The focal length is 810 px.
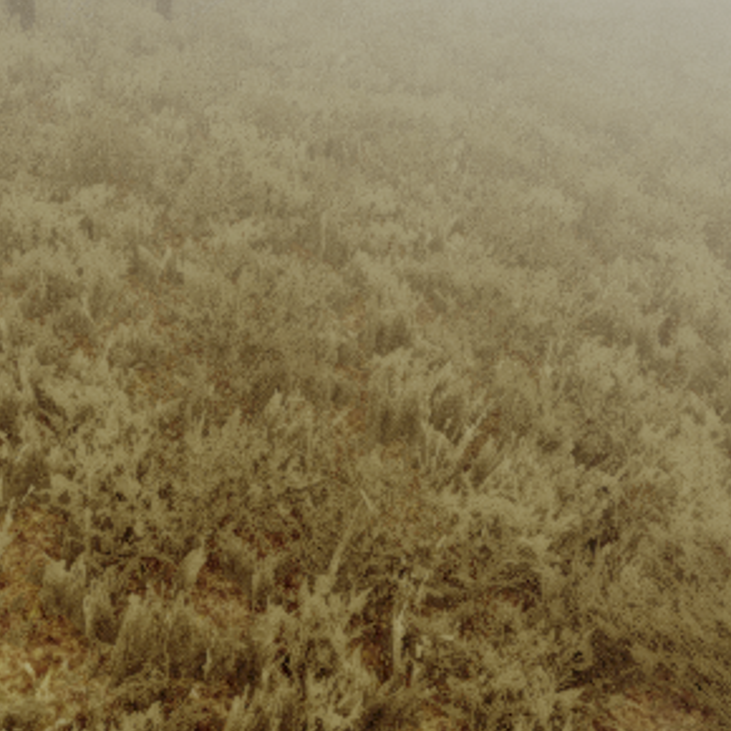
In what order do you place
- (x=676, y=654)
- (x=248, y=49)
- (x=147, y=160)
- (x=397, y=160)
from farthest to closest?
1. (x=248, y=49)
2. (x=397, y=160)
3. (x=147, y=160)
4. (x=676, y=654)

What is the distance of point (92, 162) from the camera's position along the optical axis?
18.6 ft

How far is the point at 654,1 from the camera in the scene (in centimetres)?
1797

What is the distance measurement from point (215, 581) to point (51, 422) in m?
1.04

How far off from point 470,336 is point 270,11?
721cm

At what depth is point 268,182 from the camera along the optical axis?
5.79 m

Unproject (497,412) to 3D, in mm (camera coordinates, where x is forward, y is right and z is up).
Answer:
(5202, 767, -228)

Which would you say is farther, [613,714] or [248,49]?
[248,49]

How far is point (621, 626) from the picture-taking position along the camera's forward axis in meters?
3.53

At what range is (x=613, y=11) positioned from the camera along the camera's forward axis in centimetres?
1455

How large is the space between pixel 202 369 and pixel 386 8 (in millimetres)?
9026

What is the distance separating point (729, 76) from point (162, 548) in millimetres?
12309

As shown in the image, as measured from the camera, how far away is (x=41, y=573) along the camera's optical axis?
3.43 meters

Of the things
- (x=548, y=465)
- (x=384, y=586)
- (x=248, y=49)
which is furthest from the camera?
(x=248, y=49)

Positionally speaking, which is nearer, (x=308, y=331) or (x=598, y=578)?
(x=598, y=578)

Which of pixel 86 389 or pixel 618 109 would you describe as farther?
pixel 618 109

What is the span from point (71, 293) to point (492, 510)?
2.67m

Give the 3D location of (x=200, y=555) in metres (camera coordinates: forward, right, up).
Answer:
(3.42, -0.68, -0.73)

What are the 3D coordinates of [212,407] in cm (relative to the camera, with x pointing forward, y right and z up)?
(418, -79, -19)

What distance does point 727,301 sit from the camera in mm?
6663

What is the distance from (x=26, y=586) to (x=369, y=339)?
247 cm

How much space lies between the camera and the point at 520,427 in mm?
4632

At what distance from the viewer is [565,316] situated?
565cm
